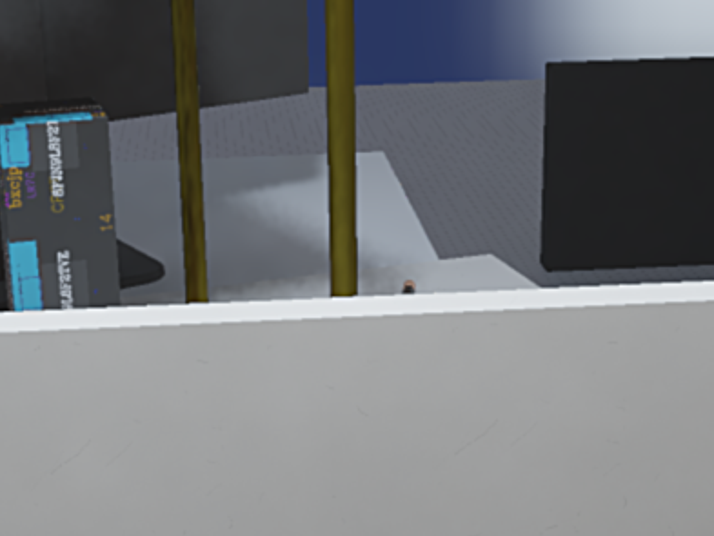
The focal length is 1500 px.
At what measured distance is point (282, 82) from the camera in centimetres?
139.3

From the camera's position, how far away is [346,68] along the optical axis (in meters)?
0.917

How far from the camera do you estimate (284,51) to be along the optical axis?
1.386 meters

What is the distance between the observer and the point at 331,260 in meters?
0.958

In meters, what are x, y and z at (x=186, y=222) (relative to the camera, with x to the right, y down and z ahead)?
(-0.133, -0.035, 1.162)

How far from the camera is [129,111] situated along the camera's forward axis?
1312 millimetres

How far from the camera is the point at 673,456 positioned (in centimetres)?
55.2

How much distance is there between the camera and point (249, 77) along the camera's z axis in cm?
137.2

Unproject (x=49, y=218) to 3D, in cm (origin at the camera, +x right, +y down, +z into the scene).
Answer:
(-19.4, -3.1, 94.1)

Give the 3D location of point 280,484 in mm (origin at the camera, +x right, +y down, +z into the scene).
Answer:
(-28, 78, 540)

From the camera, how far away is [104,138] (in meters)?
0.937

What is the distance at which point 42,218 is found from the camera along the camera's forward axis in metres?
0.940
